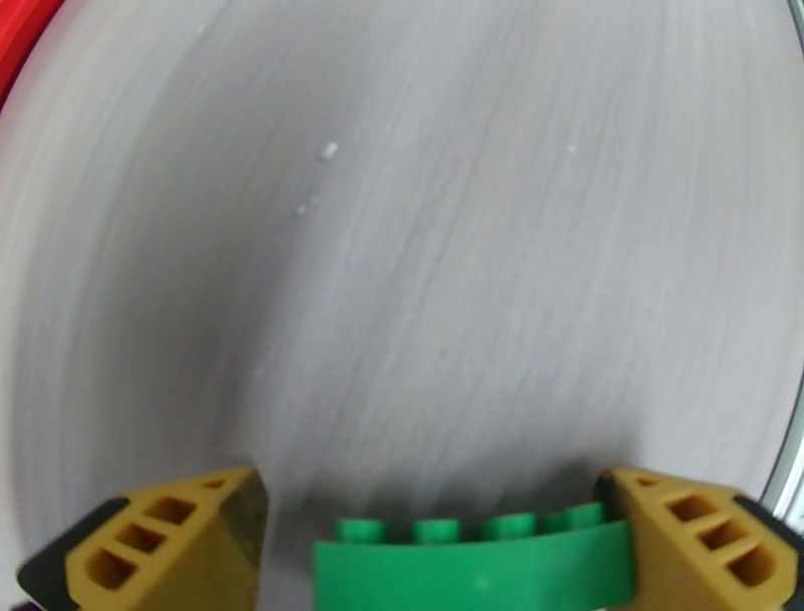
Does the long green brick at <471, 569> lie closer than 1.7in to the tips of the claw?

Yes

